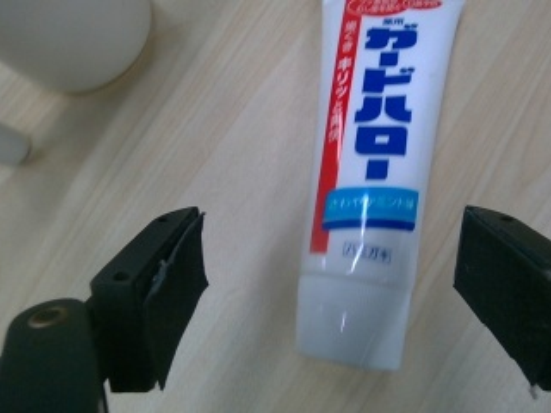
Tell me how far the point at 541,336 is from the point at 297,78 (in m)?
0.137

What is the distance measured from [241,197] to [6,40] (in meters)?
0.100

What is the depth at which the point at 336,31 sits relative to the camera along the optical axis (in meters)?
0.149

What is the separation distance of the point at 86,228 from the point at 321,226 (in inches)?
4.22

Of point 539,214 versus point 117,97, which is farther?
point 117,97

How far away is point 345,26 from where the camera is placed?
149 millimetres

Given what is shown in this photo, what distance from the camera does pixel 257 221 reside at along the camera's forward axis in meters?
0.161

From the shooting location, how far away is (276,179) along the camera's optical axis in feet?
0.535

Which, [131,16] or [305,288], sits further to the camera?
[131,16]

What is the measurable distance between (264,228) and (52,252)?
9.4 centimetres

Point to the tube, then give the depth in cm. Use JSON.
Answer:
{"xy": [369, 155], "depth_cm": 12.6}

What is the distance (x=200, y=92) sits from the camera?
0.173 metres

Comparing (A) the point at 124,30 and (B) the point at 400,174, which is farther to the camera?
(A) the point at 124,30

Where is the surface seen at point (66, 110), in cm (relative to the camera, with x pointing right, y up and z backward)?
(-9.7, 4.4, -17.8)

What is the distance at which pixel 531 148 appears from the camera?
15.4 cm

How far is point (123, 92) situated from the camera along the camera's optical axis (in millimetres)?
176

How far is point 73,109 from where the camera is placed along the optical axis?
0.177 metres

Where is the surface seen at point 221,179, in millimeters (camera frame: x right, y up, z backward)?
(-23, 12, -165)
